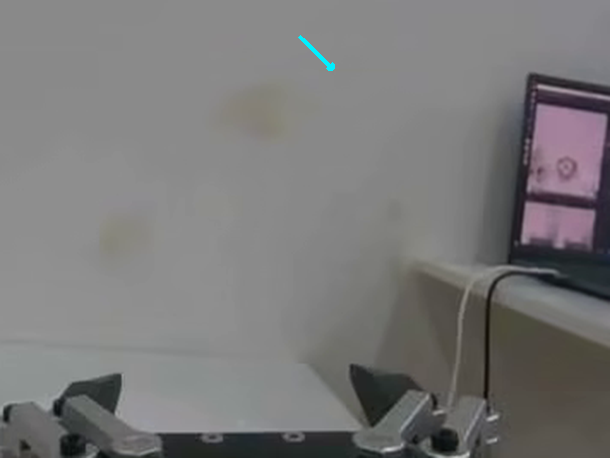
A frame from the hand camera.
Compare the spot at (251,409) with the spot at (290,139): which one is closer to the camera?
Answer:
The spot at (251,409).
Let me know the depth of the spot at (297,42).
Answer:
72.3 cm.
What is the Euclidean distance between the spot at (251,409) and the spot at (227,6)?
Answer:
47.2 cm.
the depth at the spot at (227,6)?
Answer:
68.7 cm.
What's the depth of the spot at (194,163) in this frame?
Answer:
69.6 cm.
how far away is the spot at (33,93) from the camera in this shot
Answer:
62.4 cm.
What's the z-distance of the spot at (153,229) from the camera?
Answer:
68.7 cm.
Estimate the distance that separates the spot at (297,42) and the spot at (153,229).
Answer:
29.5 cm.
